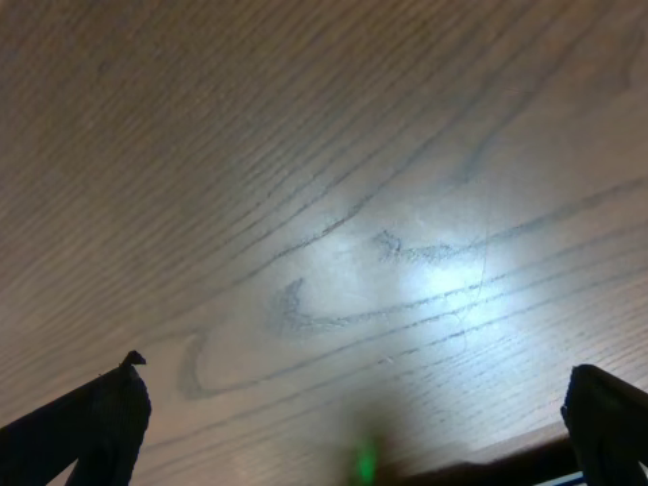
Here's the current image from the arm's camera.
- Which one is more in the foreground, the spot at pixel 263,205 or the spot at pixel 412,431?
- The spot at pixel 263,205 is closest.
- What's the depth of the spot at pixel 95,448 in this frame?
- Estimated at 84 millimeters.
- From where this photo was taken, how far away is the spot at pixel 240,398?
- Close to 300 millimeters.
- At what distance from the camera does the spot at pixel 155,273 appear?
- I'd say 255 millimeters.
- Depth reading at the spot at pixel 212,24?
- Approximately 186 millimeters.
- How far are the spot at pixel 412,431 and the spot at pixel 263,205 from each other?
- It comes to 187 millimeters.
